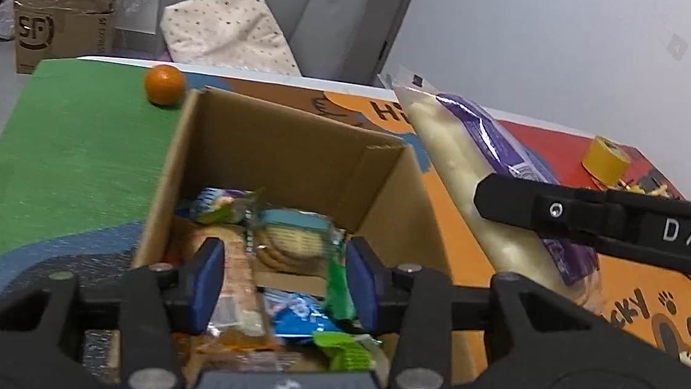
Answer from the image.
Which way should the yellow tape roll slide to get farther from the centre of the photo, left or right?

right

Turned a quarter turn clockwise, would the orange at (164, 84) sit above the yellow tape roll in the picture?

yes

